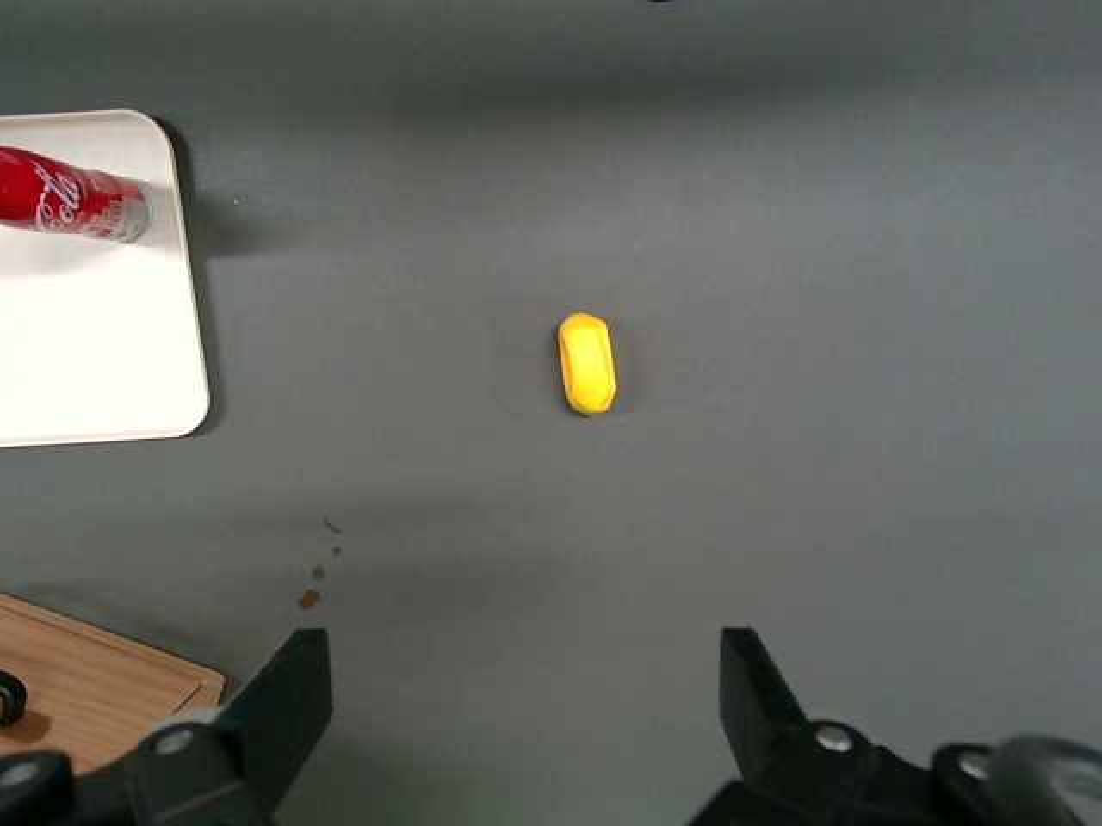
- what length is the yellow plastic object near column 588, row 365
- About 80 millimeters
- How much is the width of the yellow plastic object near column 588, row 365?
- About 40 millimeters
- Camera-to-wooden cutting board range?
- About 531 millimeters
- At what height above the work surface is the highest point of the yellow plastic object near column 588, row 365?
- About 47 millimeters
